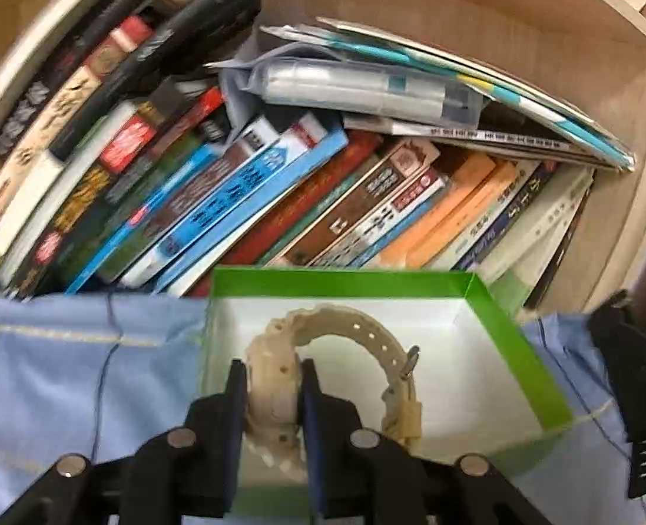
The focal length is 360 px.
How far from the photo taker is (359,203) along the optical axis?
1.052 ft

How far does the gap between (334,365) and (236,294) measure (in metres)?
0.127

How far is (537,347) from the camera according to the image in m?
0.389

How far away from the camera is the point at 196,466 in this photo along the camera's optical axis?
65mm

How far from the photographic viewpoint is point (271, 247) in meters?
0.338

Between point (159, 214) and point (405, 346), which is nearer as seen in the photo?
point (159, 214)

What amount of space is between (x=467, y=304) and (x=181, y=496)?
1.229 feet

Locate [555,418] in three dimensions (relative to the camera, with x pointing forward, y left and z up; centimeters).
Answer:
(22.9, -19.4, -12.0)

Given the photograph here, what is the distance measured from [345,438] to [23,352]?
0.358m

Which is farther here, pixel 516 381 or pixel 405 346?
pixel 405 346

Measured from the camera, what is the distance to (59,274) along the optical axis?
0.289 m

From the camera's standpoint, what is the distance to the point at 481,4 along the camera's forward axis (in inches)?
13.95

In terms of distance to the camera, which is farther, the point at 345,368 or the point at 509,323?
the point at 509,323

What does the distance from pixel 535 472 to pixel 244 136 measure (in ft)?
1.280

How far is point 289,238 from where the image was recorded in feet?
1.110

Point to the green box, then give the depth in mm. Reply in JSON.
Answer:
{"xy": [524, 351], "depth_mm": 284}

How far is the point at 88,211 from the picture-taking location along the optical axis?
9.25 inches

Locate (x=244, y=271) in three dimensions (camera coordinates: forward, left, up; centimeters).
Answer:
(32.0, 7.0, -0.8)

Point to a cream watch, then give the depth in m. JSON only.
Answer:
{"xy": [330, 369], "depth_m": 0.254}
